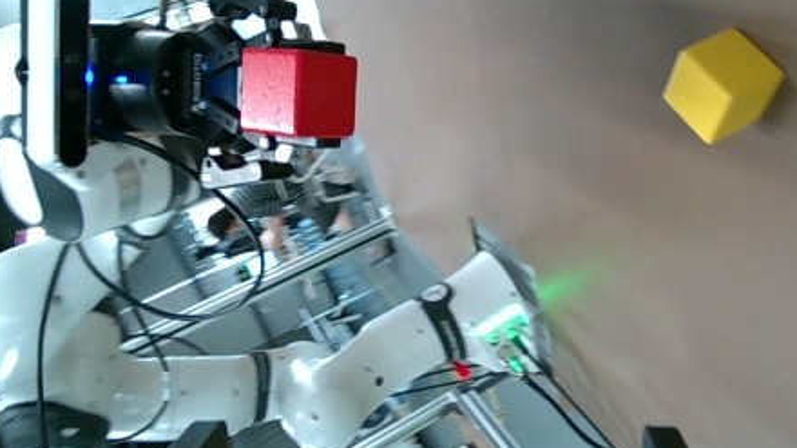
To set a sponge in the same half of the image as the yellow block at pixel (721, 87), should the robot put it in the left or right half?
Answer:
right
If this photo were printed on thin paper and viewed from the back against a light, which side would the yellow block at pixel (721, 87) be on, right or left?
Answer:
left
